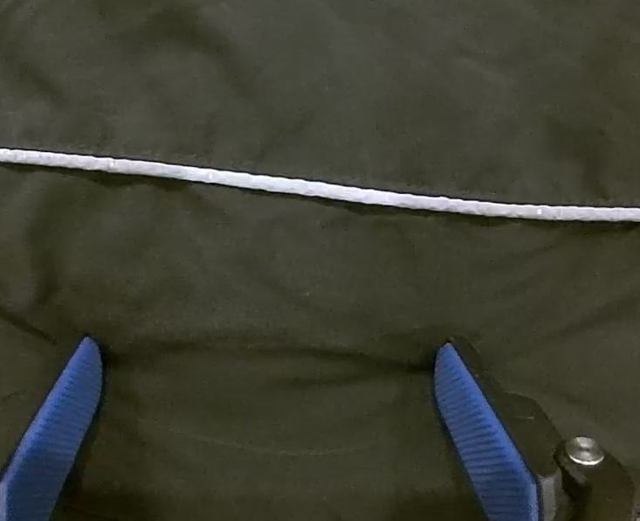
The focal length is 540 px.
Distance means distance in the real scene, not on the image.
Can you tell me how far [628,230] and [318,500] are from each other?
0.313 feet

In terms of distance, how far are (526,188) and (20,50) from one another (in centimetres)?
12.3

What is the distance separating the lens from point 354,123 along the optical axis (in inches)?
4.43

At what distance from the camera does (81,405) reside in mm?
95

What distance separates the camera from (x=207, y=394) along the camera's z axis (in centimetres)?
11.1

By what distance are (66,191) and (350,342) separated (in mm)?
69

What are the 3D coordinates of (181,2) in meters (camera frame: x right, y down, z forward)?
(-0.031, -0.058, 0.108)

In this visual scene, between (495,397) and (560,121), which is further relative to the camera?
(560,121)

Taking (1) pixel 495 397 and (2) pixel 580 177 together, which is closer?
(1) pixel 495 397

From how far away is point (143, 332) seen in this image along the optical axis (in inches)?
4.27

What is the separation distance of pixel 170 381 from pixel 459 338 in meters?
0.063

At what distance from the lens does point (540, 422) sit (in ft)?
0.281

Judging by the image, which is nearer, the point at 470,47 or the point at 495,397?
the point at 495,397

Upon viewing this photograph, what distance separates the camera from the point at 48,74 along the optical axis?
0.355 feet

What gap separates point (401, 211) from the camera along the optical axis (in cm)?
11.3

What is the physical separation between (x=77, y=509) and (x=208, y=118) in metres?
0.094

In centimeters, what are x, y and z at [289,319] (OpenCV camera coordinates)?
(-0.6, 1.2, 10.9)

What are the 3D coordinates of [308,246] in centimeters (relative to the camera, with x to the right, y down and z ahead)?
(-0.2, -0.3, 11.1)

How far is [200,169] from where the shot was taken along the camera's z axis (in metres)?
0.110

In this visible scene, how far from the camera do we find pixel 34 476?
0.238 ft

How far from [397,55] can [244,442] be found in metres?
0.091
